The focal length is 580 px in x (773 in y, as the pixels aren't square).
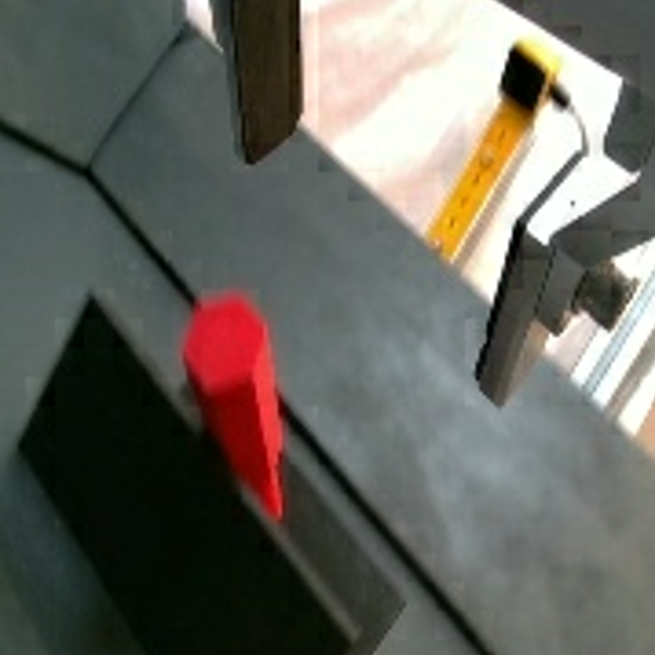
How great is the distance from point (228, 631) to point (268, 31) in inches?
4.78

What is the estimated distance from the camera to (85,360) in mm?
188

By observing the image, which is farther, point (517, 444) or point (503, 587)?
point (517, 444)

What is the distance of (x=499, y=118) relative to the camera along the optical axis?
564 millimetres

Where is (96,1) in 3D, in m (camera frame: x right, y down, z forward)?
(-0.207, -0.220, 0.523)

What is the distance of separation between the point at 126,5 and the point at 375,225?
291 millimetres

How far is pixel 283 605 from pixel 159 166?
1.415ft

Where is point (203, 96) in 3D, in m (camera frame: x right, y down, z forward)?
(-0.125, -0.174, 0.585)

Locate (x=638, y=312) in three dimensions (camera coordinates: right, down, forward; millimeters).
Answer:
(280, -10, 509)

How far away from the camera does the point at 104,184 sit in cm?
50.9

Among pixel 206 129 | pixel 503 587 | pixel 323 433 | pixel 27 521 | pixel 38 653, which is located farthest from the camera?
pixel 206 129

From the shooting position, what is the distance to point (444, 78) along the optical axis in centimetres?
61.4

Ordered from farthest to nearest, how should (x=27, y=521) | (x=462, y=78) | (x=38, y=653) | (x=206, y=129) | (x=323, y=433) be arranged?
1. (x=462, y=78)
2. (x=206, y=129)
3. (x=323, y=433)
4. (x=27, y=521)
5. (x=38, y=653)

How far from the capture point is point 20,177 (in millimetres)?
395

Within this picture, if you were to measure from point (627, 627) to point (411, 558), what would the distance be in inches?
5.73

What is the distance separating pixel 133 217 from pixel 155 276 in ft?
0.223

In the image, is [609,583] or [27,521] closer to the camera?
[27,521]

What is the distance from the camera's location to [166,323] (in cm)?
39.2

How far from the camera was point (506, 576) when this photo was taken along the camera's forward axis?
0.374 meters

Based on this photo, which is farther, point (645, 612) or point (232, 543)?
point (645, 612)

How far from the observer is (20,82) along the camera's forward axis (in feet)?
1.468

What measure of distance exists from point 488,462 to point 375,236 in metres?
0.186

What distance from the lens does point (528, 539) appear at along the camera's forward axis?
1.274ft
